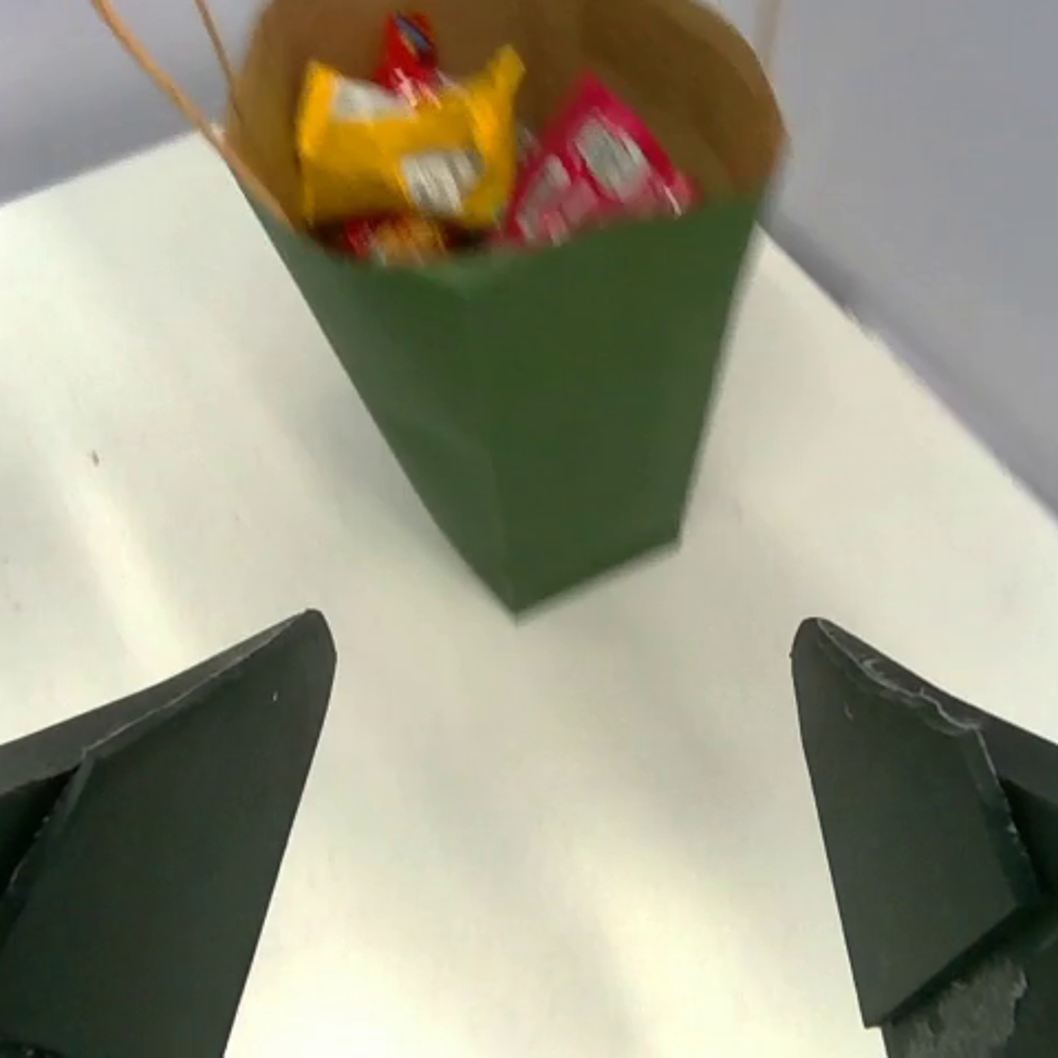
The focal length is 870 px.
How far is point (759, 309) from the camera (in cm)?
62.3
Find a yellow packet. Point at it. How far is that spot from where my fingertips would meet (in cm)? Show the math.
Where the fingertips would meet: pixel (561, 638), depth ≈ 14.9 cm
Yellow packet: pixel (380, 153), depth ≈ 34.3 cm
Forward = object depth - fingertip depth = 34.3 - 14.9 = 19.4 cm
Right of the fingertips ≈ -8.1 cm
Down from the fingertips ≈ -17.2 cm
Straight-line distance = √(forward² + right² + down²) = √(19.4² + (-8.1)² + (-17.2)²) = 27.2 cm
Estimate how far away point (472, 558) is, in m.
0.509
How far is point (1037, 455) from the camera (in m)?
0.565
